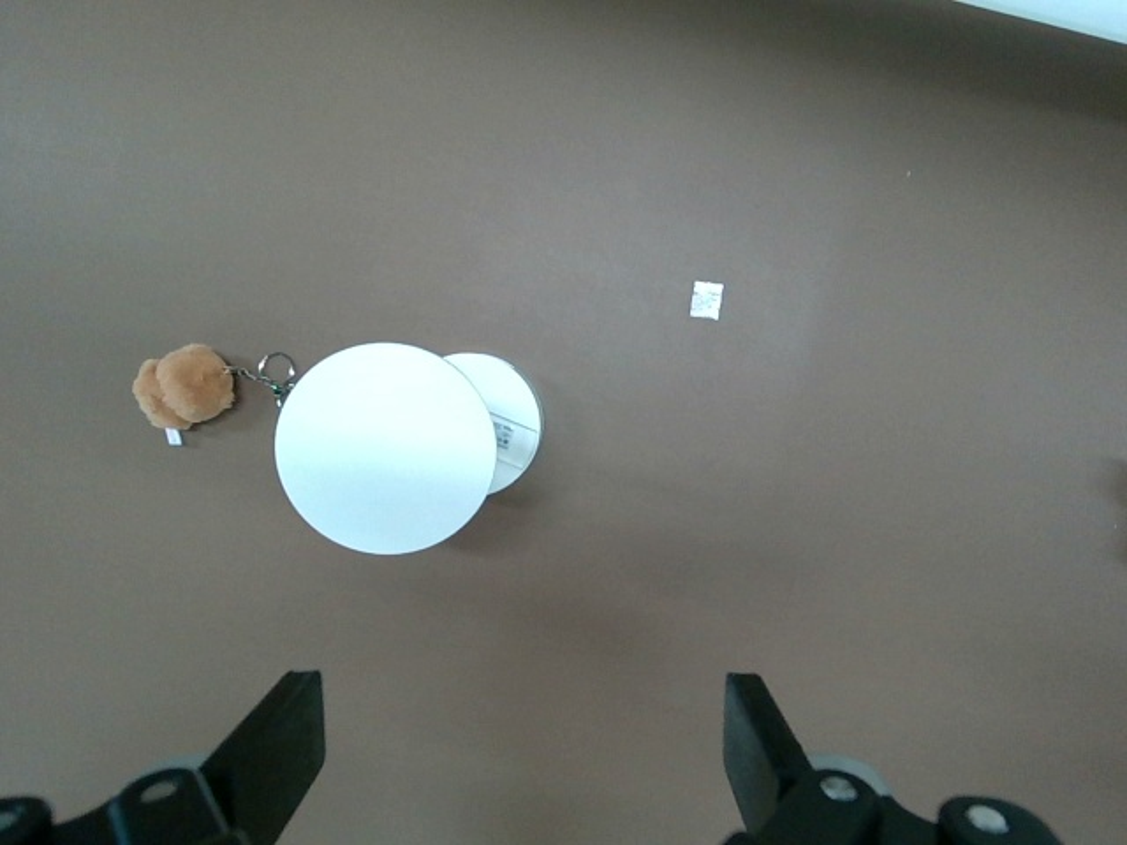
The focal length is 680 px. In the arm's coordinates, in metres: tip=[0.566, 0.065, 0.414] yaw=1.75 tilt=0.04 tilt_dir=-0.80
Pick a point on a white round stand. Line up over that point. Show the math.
White round stand: pixel (511, 400)
Where the gripper would land: (574, 448)
Error right in the picture ≈ -0.049 m
Error up in the picture ≈ 0.043 m
Picture right, in the arm's axes = (cos(yaw), sin(yaw)) = (cos(1.75), sin(1.75)) = (-0.178, 0.984)
Picture up, in the arm's axes = (-sin(yaw), cos(yaw)) = (-0.984, -0.178)
Move = error right × picture right + error up × picture up = -0.049 × (-0.178, 0.984) + 0.043 × (-0.984, -0.178) = (-0.034, -0.056) m
Target = tip + move = (0.566, 0.065) + (-0.034, -0.056) = (0.532, 0.009) m
Distance to move = √((-0.034)² + (-0.056)²) = 0.066 m
Lined up already (within 0.02 m)? 0.066 ≥ 0.02, so no
